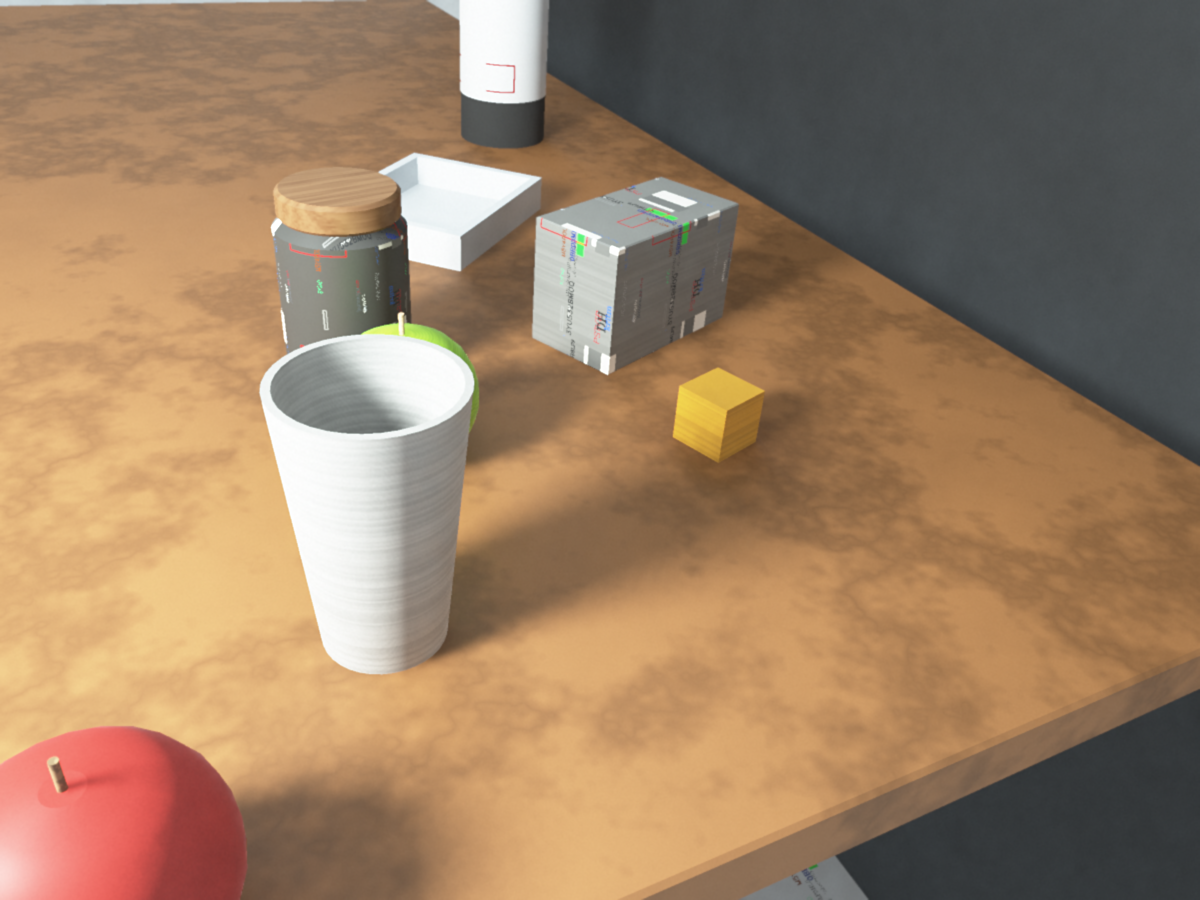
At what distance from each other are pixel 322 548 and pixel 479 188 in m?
0.506

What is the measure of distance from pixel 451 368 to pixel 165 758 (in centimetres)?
15.2

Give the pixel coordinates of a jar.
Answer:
(340, 254)

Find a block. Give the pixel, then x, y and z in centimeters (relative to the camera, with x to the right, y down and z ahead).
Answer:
[718, 414], at (5.8, -1.7, 48.9)

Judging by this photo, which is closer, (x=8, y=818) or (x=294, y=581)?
(x=8, y=818)

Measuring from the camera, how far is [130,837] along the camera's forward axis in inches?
9.30

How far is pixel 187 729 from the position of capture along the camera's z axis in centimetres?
34.3

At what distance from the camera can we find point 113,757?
25.1cm

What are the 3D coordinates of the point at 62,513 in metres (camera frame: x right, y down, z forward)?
(-0.232, 0.027, 0.433)

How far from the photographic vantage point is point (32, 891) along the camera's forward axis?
0.225 metres

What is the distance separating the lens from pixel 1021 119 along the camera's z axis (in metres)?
0.680

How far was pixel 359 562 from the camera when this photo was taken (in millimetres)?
333

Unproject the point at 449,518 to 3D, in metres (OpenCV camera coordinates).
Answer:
(-0.051, 0.023, 0.344)

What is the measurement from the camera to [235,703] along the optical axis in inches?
13.92

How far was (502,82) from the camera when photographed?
86.5 cm

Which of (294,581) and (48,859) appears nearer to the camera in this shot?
(48,859)

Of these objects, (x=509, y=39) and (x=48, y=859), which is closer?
(x=48, y=859)

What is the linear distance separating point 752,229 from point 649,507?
37.6 centimetres

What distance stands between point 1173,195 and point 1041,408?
0.158m
